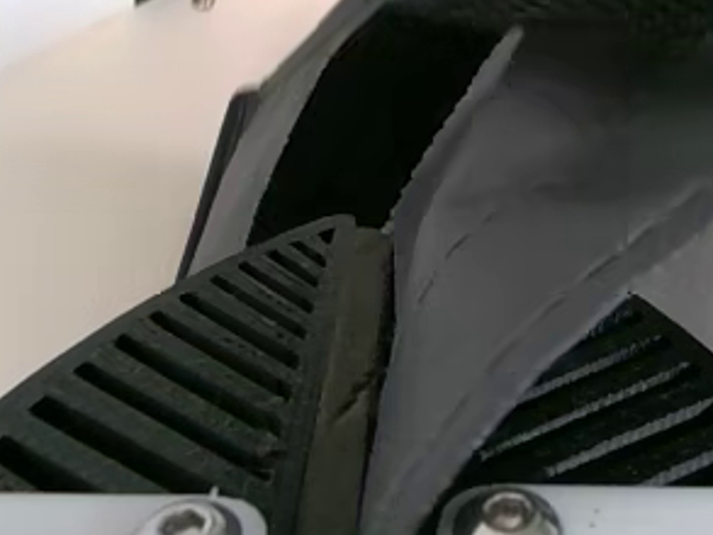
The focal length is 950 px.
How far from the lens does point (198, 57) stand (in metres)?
0.586

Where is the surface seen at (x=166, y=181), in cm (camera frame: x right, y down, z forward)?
(-10.6, -5.0, 55.0)

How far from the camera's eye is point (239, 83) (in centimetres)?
58.2

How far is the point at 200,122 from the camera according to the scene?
568mm

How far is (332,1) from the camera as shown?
62.2 cm

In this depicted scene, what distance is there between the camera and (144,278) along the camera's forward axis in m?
0.526

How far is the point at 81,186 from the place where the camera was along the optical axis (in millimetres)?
540

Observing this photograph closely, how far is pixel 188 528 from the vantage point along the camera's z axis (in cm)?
7.6

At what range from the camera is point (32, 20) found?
1.782 feet

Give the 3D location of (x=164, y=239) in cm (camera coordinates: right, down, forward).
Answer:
(-10.3, -1.7, 53.6)

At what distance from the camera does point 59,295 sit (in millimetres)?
515
